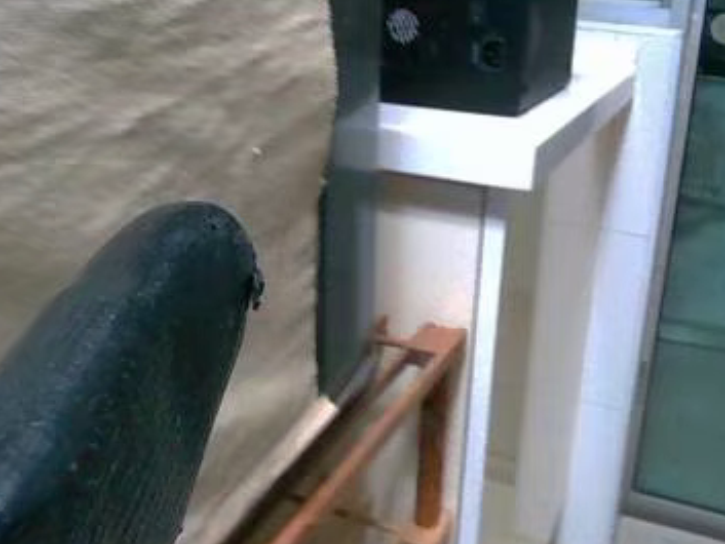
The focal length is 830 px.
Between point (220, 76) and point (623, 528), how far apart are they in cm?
109.2

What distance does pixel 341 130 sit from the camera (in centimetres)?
43.1

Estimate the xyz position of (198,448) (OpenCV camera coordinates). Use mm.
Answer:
(-17, 18, 91)

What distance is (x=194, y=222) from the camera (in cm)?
9.2

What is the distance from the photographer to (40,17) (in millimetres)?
244

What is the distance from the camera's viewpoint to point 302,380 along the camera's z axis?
0.446 metres

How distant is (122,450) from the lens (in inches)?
2.74

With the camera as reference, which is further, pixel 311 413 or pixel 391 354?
pixel 391 354

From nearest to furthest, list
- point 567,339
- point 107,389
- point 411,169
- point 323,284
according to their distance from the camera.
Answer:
point 107,389 → point 323,284 → point 411,169 → point 567,339

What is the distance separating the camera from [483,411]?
2.253 feet

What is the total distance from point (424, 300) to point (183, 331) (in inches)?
23.85

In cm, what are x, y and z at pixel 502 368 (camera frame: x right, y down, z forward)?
(11.8, 7.9, 69.5)

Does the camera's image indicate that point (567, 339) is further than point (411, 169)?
Yes

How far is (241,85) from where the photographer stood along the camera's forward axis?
0.336 m

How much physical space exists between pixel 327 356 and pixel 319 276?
5.0 cm

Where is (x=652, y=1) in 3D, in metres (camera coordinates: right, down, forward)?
(0.340, -0.319, 0.916)

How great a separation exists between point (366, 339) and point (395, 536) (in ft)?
0.781

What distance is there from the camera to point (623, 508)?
4.057 ft

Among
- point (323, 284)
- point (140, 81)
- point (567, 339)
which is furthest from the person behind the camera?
point (567, 339)

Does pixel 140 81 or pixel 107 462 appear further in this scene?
pixel 140 81

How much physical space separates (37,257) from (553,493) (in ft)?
2.880

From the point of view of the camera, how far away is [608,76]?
89.3cm

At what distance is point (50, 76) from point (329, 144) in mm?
184
